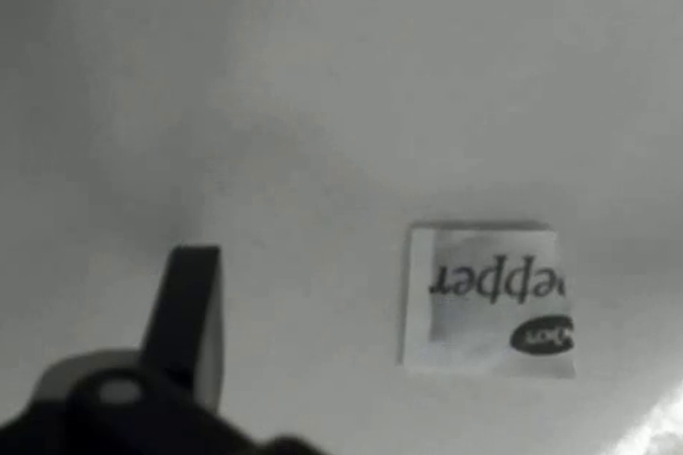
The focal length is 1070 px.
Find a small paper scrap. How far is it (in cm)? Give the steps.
Pixel: (488, 324)
Edges: (406, 296), (569, 303)
Size in pixels = √((569 - 406)² + (303 - 296)²) = 163 px
Actual size ≈ 2.7 cm
Distance from the camera = focal length · actual size / size in pixels = 1070 · 2.7 / 163 = 17.7 cm
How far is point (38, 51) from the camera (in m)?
0.169
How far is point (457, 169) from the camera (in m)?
0.171
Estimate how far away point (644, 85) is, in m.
0.168
